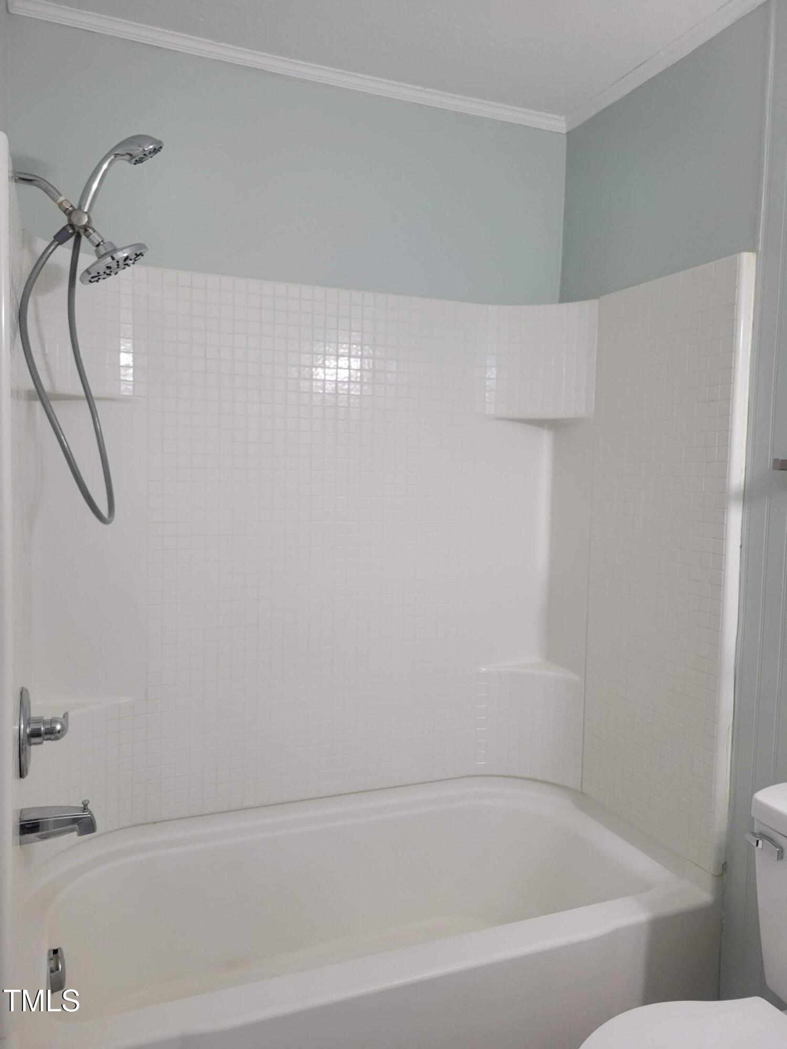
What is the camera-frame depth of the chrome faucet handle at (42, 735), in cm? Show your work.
Edges: (23, 687), (23, 779)
Real span across the line of sight ≈ 18.2 cm
Span in the image = 779 - 687 = 92 px
Focal length ≈ 790 px
Distance = focal length × real span / span in the image = 790 × 18.2 / 92 = 156.3 cm
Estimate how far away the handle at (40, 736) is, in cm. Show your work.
Edges: (23, 687), (23, 779)
Real span across the line of sight ≈ 18.2 cm
Span in the image = 779 - 687 = 92 px
Distance = focal length × real span / span in the image = 790 × 18.2 / 92 = 156.3 cm
